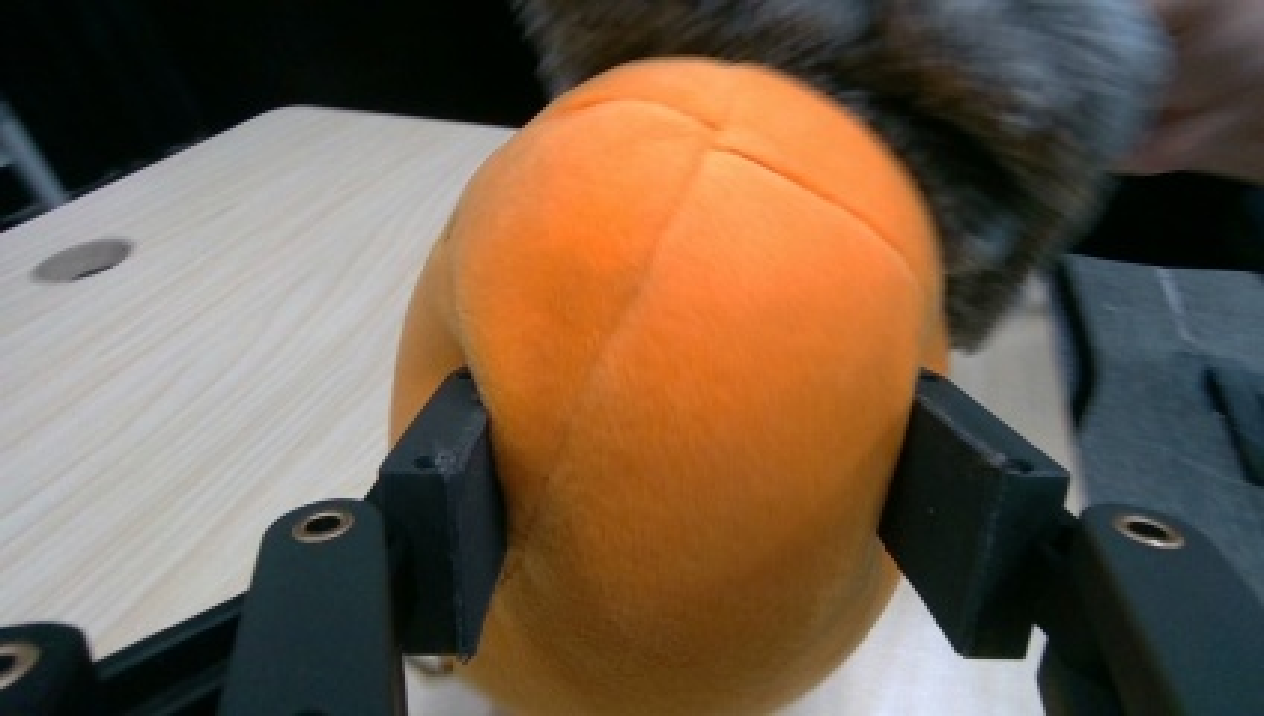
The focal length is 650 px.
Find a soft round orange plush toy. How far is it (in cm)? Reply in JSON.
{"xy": [678, 293], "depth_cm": 7.4}
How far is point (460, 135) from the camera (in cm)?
49.9
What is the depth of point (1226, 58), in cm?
17.6
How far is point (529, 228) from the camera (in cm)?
7.9
